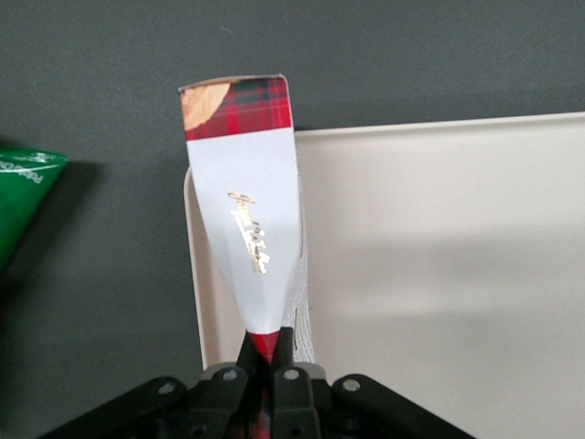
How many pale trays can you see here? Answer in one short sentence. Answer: There is one pale tray.
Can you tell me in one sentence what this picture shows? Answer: A black gripper holds a slim white and red tartan box over the edge of a pale tray on a dark grey surface, with part of a shiny packet at the left.
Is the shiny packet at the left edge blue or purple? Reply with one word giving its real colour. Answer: Green
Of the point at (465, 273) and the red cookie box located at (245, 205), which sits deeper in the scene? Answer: point at (465, 273)
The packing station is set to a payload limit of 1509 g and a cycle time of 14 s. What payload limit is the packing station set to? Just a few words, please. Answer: 1509 g
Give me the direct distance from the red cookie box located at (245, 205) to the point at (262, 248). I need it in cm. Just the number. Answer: 1.6
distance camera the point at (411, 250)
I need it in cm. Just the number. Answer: 24.6
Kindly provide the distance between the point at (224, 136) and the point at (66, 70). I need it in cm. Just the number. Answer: 18.1
